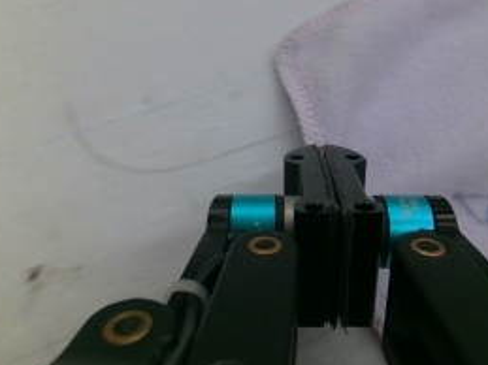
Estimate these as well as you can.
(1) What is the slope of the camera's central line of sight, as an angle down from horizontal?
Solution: 62°
